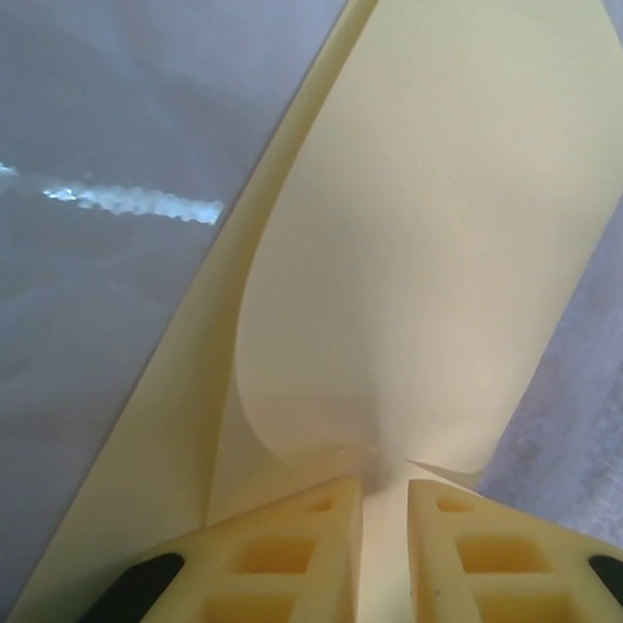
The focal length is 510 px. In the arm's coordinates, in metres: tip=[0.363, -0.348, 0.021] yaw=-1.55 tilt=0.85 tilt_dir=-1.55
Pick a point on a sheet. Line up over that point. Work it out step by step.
Sheet: at (428, 234)
Spot straight below the gripper: (361, 486)
Gap right in the picture ≈ 0.018 m
Gap up in the picture ≈ 0.046 m
Picture right, in the arm's axes = (cos(yaw), sin(yaw)) = (cos(-1.55), sin(-1.55)) = (0.021, -1.000)
Picture up, in the arm's axes = (-sin(yaw), cos(yaw)) = (1.000, 0.021)
Move = gap right × picture right + gap up × picture up = 0.018 × (0.021, -1.000) + 0.046 × (1.000, 0.021) = (0.046, -0.017) m
Target = tip + move = (0.363, -0.348) + (0.046, -0.017) = (0.409, -0.365) m
Distance to move = √(0.046² + (-0.017)²) = 0.049 m
Lined up before moving (within 0.02 m)? 0.049 ≥ 0.02, so no
